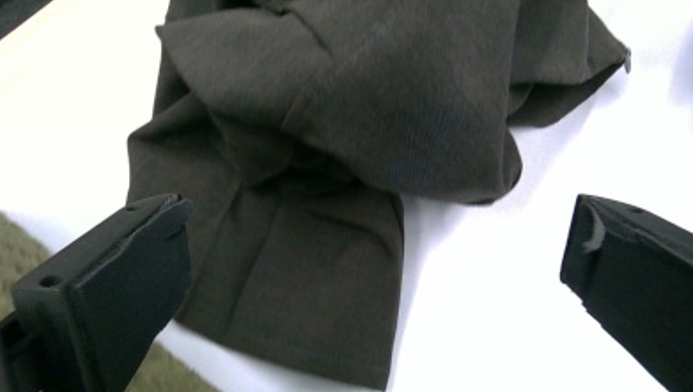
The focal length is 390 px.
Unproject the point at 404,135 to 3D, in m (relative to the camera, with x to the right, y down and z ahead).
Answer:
(0.023, -0.024, 0.154)

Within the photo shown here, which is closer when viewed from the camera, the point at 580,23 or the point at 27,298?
the point at 27,298

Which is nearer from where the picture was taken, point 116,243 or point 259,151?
point 116,243

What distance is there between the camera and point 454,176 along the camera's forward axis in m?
0.17

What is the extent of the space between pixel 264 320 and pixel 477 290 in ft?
0.41

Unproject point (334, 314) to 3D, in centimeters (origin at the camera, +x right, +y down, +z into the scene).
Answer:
(-0.7, 6.5, 21.1)

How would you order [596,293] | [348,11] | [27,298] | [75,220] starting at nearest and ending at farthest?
1. [27,298]
2. [596,293]
3. [348,11]
4. [75,220]

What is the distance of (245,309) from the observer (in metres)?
0.22

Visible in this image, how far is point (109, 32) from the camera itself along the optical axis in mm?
329

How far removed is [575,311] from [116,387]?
9.20 inches

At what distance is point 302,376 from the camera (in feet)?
0.68

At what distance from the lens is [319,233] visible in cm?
24.1

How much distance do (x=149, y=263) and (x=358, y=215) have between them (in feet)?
0.52

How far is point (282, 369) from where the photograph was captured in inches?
8.24

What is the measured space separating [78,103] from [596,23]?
380mm

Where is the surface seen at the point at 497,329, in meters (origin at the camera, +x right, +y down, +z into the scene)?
(0.086, 0.076, 0.217)

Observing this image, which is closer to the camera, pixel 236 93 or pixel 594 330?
pixel 236 93

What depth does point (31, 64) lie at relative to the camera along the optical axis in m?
0.32

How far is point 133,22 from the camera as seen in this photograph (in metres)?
0.33

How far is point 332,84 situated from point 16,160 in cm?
26.2

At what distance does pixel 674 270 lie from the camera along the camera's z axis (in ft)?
0.21

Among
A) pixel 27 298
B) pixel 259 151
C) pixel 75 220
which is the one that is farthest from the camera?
pixel 75 220

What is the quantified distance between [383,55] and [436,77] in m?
0.02
